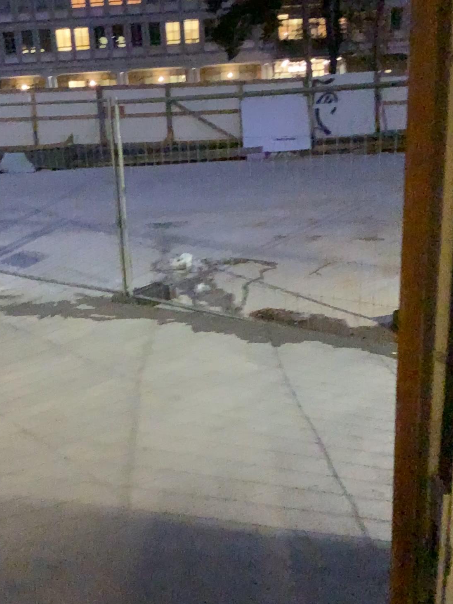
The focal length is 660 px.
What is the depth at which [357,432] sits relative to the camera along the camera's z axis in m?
3.23

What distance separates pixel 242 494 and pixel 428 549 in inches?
82.7

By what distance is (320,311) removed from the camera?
4.91m

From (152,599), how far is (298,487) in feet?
2.89

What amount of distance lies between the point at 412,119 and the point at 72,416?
3.27 metres

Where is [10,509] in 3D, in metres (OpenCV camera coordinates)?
(-0.90, 0.86, 2.68)

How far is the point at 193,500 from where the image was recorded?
8.85 feet

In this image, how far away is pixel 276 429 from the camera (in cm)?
333

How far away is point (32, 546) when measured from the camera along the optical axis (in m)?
2.40

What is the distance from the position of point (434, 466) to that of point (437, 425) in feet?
0.15

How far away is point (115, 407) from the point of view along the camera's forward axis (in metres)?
3.73

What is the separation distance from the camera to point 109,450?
3.20 metres

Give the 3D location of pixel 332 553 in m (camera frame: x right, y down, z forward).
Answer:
(0.37, 0.88, 2.29)

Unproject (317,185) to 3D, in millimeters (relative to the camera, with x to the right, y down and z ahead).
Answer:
(655, -848, 4811)

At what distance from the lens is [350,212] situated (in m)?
4.66

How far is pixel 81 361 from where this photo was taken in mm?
4556
